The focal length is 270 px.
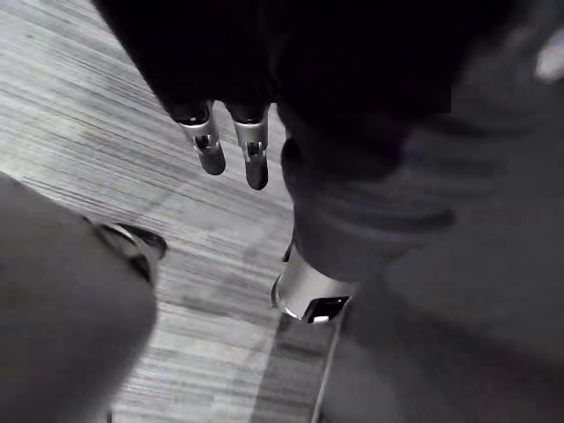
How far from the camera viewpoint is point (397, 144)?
2.46 inches

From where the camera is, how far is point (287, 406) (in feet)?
1.966

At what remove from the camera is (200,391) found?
0.548 metres

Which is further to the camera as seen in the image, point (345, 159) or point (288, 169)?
point (288, 169)

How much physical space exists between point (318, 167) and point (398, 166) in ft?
0.075

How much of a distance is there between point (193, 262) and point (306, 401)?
1.333ft

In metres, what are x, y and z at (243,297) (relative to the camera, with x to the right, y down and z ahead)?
(-0.099, 0.165, 0.580)

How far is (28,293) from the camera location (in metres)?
0.109

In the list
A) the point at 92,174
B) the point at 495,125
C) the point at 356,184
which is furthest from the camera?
the point at 92,174

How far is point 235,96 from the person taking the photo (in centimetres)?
9.2

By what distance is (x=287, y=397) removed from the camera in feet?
1.970

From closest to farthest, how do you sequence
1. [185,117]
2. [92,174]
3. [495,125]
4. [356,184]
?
[495,125], [356,184], [185,117], [92,174]

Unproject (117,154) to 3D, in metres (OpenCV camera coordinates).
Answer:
(-0.335, -0.131, 0.523)

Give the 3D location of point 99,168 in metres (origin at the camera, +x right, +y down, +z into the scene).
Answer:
(-0.364, -0.101, 0.513)

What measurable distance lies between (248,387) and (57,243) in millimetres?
574

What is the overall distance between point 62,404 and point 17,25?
28.84 inches

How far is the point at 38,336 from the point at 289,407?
2.128 ft

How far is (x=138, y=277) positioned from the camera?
0.545 ft

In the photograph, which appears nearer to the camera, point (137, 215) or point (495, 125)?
point (495, 125)

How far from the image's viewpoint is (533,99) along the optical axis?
50mm

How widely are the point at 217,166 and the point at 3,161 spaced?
530 millimetres

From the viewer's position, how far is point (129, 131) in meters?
0.532

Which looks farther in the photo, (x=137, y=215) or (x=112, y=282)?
(x=137, y=215)
